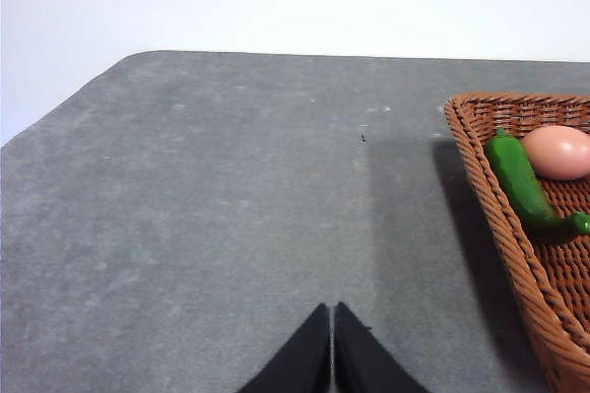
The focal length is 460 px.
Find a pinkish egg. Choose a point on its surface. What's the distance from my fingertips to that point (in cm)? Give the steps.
Where the fingertips would meet: at (336, 315), depth ~ 12.3 cm
Pinkish egg: at (563, 153), depth ~ 37.3 cm
Forward = object depth - fingertip depth = 37.3 - 12.3 = 25.0 cm
Right of the fingertips ~ 18.4 cm
Down from the fingertips ~ -7.1 cm
Distance = sqrt(forward**2 + right**2 + down**2) = sqrt(25.0**2 + 18.4**2 + (-7.1)**2) = 31.8 cm
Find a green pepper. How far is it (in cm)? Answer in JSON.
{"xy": [542, 223], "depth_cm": 29.3}
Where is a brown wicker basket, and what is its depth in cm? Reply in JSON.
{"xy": [581, 289], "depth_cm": 28.5}
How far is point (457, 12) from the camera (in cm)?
71.4
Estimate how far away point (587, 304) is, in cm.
27.5
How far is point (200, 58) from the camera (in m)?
0.723
